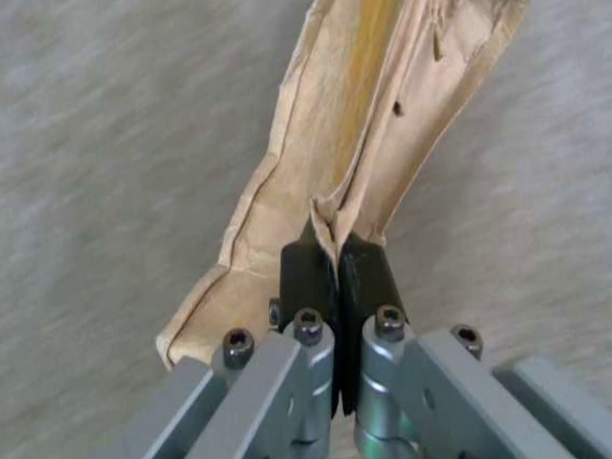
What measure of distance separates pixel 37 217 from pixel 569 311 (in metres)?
0.273

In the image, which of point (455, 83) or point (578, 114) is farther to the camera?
point (578, 114)

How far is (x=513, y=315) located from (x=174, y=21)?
0.687ft

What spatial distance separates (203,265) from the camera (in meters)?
0.173

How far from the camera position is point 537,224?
188 millimetres

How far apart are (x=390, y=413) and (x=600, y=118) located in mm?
184

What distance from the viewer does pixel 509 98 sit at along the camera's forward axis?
191 mm

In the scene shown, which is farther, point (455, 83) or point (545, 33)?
point (545, 33)

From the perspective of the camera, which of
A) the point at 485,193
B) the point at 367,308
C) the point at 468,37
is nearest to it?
the point at 367,308

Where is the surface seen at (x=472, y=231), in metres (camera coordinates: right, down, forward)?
(0.087, 0.001, 0.185)

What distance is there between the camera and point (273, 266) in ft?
0.513

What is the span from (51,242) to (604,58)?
293 mm

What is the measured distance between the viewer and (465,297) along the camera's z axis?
0.183m

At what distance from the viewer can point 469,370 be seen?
73mm

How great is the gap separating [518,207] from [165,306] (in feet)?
0.617

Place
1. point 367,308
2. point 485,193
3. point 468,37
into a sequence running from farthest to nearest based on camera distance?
point 485,193 > point 468,37 > point 367,308

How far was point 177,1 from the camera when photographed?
0.585 ft

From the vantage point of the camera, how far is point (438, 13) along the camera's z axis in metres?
0.136

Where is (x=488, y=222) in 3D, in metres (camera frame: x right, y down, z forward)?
(0.096, -0.003, 0.186)

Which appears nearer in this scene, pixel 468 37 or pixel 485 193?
pixel 468 37

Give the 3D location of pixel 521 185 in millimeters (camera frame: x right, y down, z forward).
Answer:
(115, -18, 189)

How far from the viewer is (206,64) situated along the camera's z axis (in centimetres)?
17.8

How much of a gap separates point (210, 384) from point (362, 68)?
10.3 cm
